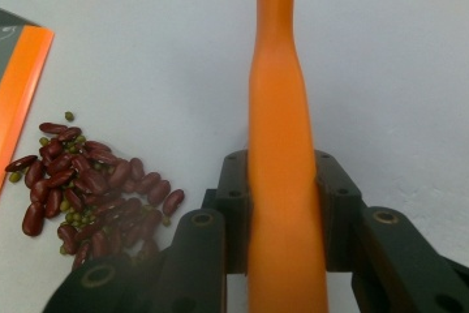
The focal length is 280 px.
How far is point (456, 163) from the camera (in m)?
0.17
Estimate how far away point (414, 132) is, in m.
0.18
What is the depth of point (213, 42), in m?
0.20
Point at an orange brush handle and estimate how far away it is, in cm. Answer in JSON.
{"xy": [287, 277], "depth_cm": 7.1}
